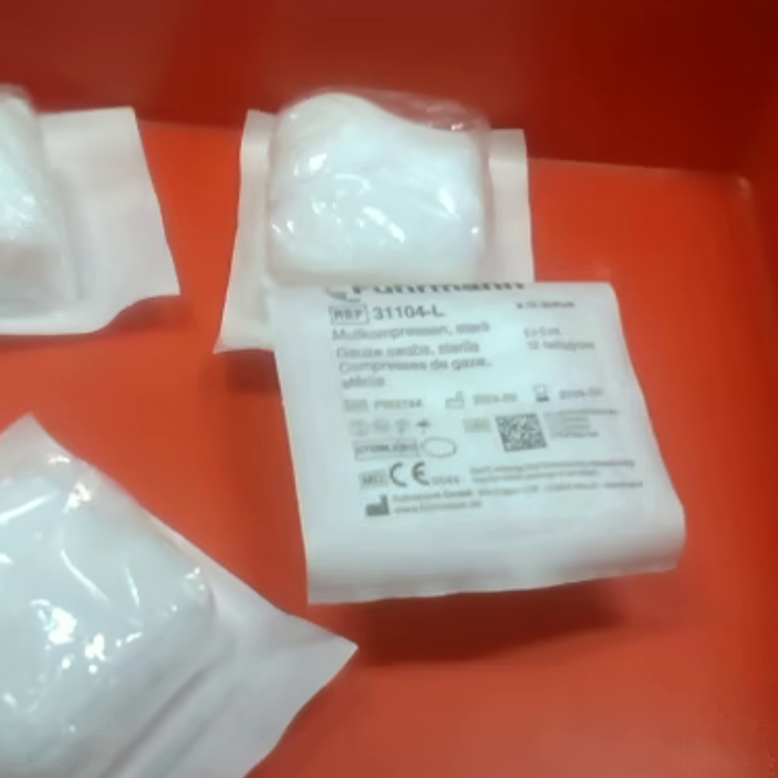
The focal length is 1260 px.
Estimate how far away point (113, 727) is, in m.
0.21
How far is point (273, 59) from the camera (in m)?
0.30
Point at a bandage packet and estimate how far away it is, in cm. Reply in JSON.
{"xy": [469, 427], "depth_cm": 23.7}
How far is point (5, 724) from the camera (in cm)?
20.0
